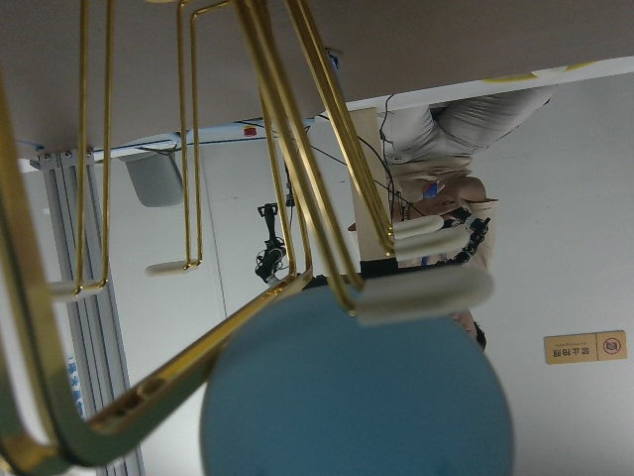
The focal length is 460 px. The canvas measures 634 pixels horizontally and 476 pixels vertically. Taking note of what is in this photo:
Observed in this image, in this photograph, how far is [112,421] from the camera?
0.086 meters

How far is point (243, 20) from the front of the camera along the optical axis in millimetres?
86

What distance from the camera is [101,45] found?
12.64 inches

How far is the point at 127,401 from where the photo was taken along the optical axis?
0.097m

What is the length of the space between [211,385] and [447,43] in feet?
1.307

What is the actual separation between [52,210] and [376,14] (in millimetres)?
544

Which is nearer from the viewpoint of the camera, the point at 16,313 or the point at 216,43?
the point at 16,313

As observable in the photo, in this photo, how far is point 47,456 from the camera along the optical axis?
0.069 m

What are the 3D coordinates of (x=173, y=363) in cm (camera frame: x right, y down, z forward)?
(-3.6, 3.1, 11.5)

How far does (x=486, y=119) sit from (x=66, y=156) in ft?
4.077

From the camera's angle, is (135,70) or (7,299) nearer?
(7,299)

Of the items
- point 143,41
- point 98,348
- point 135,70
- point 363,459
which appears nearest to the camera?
point 363,459

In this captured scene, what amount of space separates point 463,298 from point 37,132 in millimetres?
592

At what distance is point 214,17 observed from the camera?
302mm

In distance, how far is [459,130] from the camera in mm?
1540

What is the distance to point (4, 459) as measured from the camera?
0.066 metres

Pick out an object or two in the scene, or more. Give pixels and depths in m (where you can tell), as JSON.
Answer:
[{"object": "small pale blue plastic cup", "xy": [357, 396], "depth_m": 0.121}, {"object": "gold thin-wire rack", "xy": [128, 411]}]

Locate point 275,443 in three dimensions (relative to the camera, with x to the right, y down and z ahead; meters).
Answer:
(-0.011, 0.052, 0.118)
